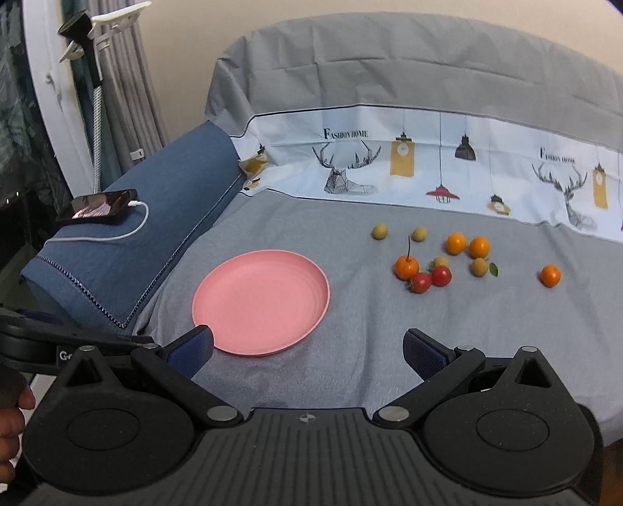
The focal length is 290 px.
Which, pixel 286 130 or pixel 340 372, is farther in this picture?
pixel 286 130

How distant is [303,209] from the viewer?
2.022 feet

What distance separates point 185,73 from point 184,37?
0.496 ft

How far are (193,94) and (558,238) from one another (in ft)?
3.995

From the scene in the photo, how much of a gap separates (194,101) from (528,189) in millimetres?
1142

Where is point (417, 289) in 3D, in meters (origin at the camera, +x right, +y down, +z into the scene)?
(0.158, 0.042, 0.408)

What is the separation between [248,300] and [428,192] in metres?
0.467

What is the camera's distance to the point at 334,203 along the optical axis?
2.066 ft

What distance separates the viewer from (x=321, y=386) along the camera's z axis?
0.319m

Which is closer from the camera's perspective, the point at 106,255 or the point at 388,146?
the point at 106,255

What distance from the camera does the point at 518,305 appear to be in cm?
36.1

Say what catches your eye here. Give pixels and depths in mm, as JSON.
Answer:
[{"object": "fruits", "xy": [439, 262], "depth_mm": 433}, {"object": "grey sheet", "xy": [351, 350], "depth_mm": 354}, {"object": "pink plate", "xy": [261, 302], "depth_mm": 423}]

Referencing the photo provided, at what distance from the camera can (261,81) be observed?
662 mm

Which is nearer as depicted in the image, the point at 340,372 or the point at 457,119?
the point at 340,372

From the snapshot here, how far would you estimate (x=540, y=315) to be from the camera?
339 mm

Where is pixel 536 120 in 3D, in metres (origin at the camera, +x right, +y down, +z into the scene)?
(0.613, -0.379, 0.540)

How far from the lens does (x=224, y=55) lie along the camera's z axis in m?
0.638

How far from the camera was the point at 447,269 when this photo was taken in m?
0.411
